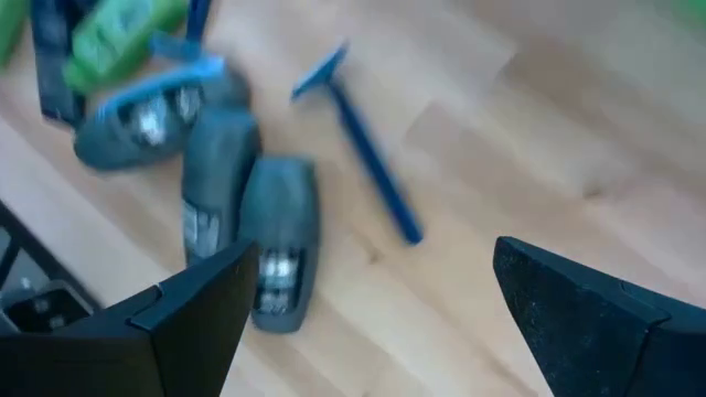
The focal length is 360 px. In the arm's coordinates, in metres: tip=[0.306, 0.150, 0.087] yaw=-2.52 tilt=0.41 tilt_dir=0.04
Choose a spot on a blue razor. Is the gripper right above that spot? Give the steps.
Blue razor: at (364, 154)
Going straight down, the gripper lands at: (431, 207)
Offset right in the image ~ -0.038 m
Offset up in the image ~ 0.030 m
Image right, in the arm's axes = (cos(yaw), sin(yaw)) = (cos(-2.52), sin(-2.52)) = (-0.813, -0.582)
Image up, in the arm's axes = (-sin(yaw), cos(yaw)) = (0.582, -0.813)
Move = offset right * image right + offset up * image up = -0.038 * (-0.813, -0.582) + 0.030 * (0.582, -0.813) = (0.048, -0.002) m
Target = tip + move = (0.306, 0.150) + (0.048, -0.002) = (0.354, 0.148) m
Distance to move = sqrt(0.048**2 + (-0.002)**2) = 0.048 m
Lined up (within 0.02 m)? 0.048 >= 0.02, so no
